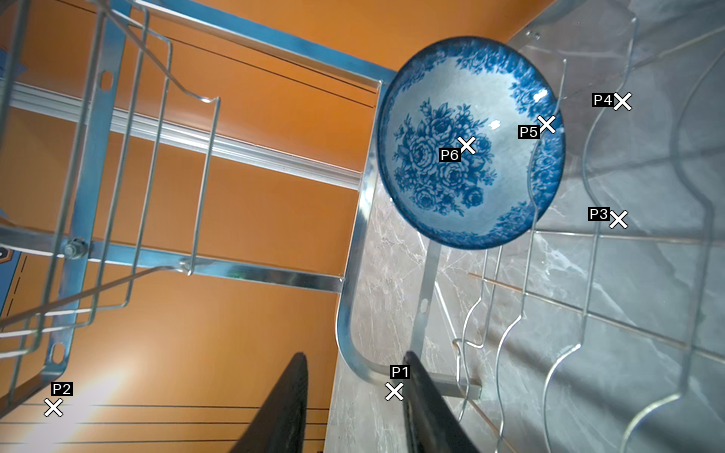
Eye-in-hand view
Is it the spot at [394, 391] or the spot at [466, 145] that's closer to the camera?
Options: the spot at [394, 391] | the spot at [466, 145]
the spot at [466, 145]
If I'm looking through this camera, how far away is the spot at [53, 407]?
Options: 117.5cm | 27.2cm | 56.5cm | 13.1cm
56.5cm
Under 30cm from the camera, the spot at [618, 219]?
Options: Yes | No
Yes
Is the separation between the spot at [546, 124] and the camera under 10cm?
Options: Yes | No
No
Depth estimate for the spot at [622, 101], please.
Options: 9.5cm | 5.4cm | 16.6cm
16.6cm
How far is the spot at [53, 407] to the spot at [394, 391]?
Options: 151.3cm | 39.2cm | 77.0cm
77.0cm
